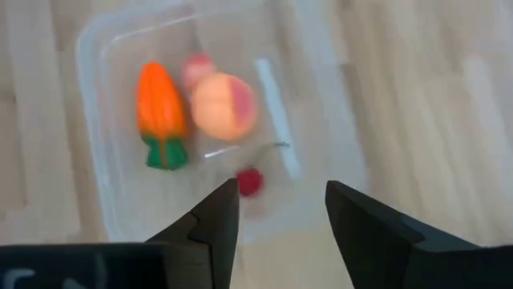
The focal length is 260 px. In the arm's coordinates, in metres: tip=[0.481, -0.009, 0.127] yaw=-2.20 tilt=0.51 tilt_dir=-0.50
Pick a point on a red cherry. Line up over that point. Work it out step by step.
Red cherry: at (250, 177)
Spot straight below the gripper: (276, 186)
Error right in the image ≈ -0.022 m
Error up in the image ≈ 0.009 m
Image right, in the arm's axes = (cos(yaw), sin(yaw)) = (cos(-2.20), sin(-2.20)) = (-0.589, -0.808)
Image up, in the arm's axes = (-sin(yaw), cos(yaw)) = (0.808, -0.589)
Move = error right × image right + error up × image up = -0.022 × (-0.589, -0.808) + 0.009 × (0.808, -0.589) = (0.020, 0.012) m
New position = tip + move = (0.481, -0.009) + (0.020, 0.012) = (0.501, 0.003) m
Length of the move = √(0.020² + 0.012²) = 0.023 m
Already lined up (within 0.02 m)? 0.023 ≥ 0.02, so no
